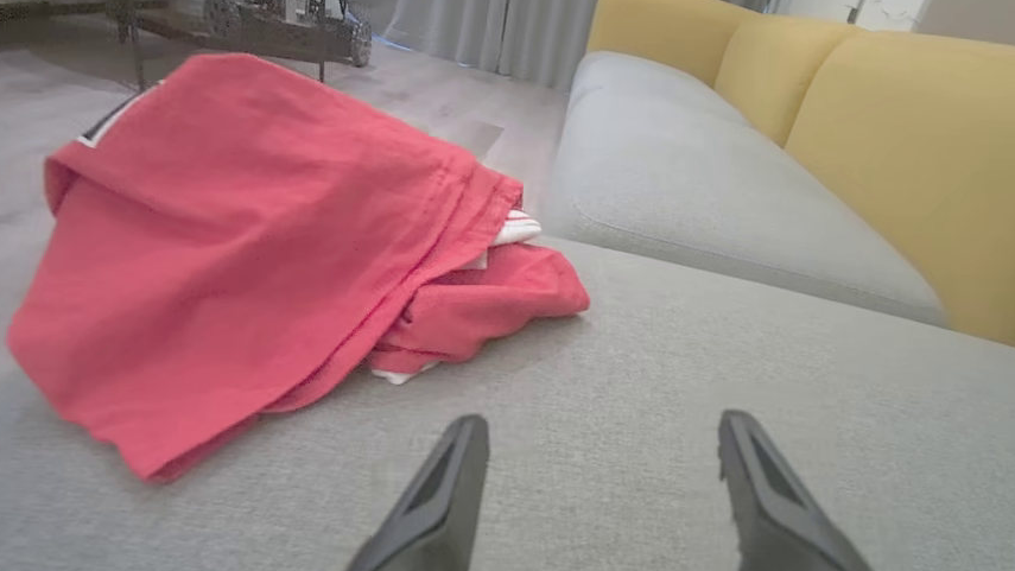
9.9 inches: is the garment at (x=264, y=210) wider than that?
1. No
2. Yes
1. No
Compute the real length of the garment at (x=264, y=210).
1. 6 inches
2. 9 inches
2. 9 inches
